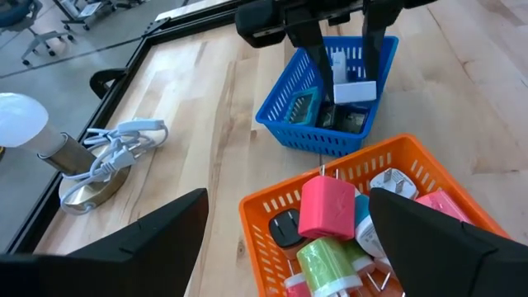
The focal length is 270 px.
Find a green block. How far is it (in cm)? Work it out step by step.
Position in the image: (325, 264)
Edges: (305, 280), (349, 260)
Span in pixels = sqrt((349 - 305)**2 + (280 - 260)**2) = 48 px
Real span ~ 3.1 cm
Distance from the camera = focal length * real span / span in pixels = 270 * 3.1 / 48 = 17.4 cm
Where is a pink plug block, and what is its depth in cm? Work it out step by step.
Position in the image: (325, 205)
Edges: (326, 236), (329, 176)
Span in pixels = sqrt((329 - 326)**2 + (236 - 176)**2) = 60 px
Real span ~ 4.1 cm
Distance from the camera = focal length * real span / span in pixels = 270 * 4.1 / 60 = 18.4 cm
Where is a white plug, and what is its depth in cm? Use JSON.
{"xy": [392, 183], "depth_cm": 20.9}
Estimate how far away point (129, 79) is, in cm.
52.5
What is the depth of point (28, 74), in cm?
330.7
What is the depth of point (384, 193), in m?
0.098
